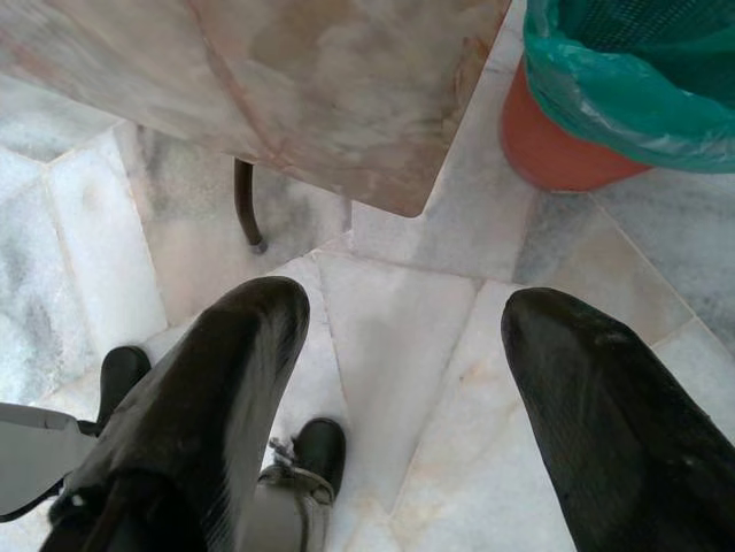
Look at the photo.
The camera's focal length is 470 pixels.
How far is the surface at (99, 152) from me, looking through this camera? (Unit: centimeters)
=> 68.7 cm
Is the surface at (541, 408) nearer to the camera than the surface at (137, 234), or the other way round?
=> the surface at (541, 408)
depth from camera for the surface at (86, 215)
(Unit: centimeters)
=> 67.8 cm
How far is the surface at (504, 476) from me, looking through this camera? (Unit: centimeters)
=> 61.7 cm
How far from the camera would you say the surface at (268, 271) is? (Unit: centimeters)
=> 65.8 cm
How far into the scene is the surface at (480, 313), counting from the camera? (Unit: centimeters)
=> 64.2 cm
